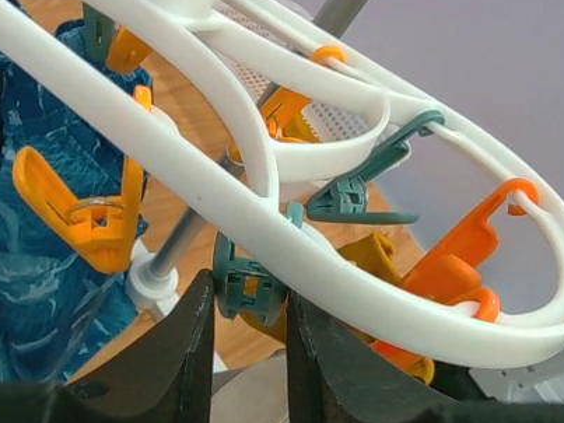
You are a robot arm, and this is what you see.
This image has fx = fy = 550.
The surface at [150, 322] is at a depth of 59.5 cm.
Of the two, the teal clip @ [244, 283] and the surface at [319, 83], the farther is the surface at [319, 83].
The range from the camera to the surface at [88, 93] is 11.9 cm.
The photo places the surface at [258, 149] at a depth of 13.6 cm.
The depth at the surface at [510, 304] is 93.0 cm.
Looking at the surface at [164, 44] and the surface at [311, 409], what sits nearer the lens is the surface at [311, 409].
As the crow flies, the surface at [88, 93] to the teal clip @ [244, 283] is 5.8 cm.
